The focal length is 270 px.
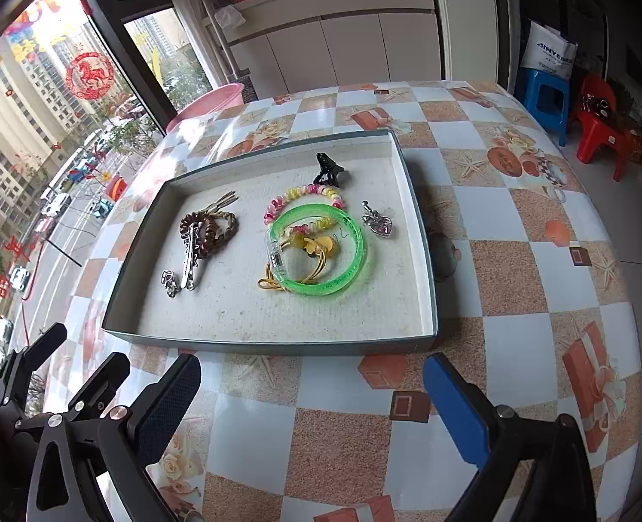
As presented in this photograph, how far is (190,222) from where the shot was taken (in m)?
0.25

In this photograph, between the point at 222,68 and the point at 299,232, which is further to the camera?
the point at 222,68

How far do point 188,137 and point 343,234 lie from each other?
1.388 ft

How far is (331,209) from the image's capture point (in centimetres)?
20.8

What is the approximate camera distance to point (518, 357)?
0.14 metres

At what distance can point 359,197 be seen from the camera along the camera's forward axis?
23.8cm

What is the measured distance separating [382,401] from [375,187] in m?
0.18

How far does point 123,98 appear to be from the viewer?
2.553 feet

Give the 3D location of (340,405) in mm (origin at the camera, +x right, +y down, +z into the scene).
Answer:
(13, 92, 151)

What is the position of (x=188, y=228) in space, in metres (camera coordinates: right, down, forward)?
(-0.133, -0.034, 0.243)

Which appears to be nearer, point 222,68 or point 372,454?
point 372,454

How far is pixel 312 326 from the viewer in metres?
0.18

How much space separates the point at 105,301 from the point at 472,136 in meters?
0.51

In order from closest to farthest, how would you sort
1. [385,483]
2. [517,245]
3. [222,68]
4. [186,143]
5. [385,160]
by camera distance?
[385,483] < [517,245] < [385,160] < [186,143] < [222,68]

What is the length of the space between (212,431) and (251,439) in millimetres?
34

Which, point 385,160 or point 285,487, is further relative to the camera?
point 385,160

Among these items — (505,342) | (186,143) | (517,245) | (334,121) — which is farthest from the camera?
(186,143)

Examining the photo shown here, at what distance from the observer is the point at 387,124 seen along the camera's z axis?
1.006 feet

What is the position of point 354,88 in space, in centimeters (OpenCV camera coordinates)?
(6.1, -30.7, 39.6)

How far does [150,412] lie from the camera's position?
0.06 meters

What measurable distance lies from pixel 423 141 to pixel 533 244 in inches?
6.72

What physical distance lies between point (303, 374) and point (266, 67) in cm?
155.1

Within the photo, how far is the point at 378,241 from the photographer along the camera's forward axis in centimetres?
20.8
